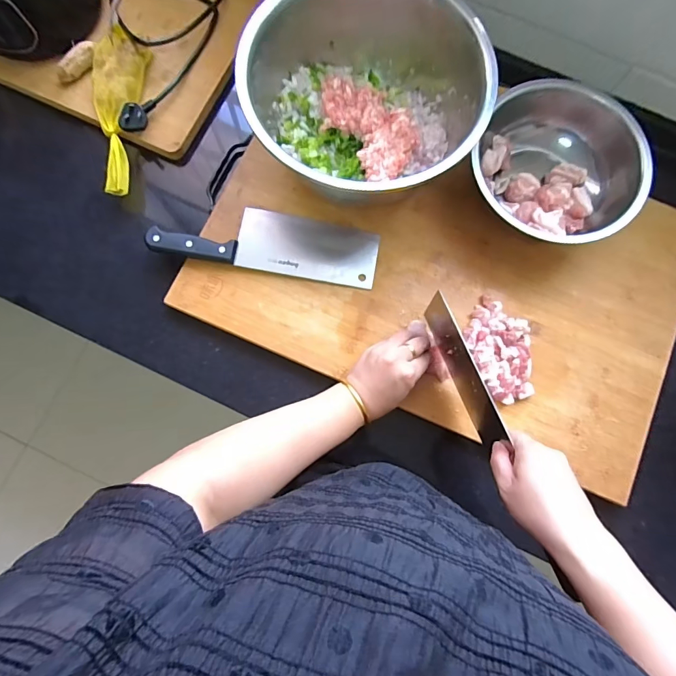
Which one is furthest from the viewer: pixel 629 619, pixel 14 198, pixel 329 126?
pixel 14 198

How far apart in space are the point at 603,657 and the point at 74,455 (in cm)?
182.0

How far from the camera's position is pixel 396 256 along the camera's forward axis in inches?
19.79

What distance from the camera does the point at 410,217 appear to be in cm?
51.0

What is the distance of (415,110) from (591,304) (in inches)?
13.02

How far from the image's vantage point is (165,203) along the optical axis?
565 mm

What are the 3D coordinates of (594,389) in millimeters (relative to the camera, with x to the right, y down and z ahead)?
(309, 62, 476)

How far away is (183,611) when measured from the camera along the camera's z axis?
0.17m

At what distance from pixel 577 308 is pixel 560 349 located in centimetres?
5.8

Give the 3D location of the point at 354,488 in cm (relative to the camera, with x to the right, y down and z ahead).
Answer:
(1.4, 12.3, 32.3)

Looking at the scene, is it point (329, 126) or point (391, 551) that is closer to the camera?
point (391, 551)

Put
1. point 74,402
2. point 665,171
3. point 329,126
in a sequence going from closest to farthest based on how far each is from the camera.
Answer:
1. point 329,126
2. point 665,171
3. point 74,402

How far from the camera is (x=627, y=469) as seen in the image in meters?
0.46

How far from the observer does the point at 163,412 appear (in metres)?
1.90

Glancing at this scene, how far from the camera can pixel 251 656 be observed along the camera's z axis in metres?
0.15

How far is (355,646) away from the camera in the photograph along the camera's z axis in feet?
0.51

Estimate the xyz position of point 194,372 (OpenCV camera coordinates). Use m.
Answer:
(-0.180, 0.043, 0.493)

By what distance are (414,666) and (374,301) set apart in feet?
1.25

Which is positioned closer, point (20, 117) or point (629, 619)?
point (629, 619)

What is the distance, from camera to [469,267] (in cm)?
50.0

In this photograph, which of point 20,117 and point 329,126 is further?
point 20,117

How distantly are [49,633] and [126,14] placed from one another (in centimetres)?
72.5

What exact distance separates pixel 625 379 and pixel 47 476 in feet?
5.43
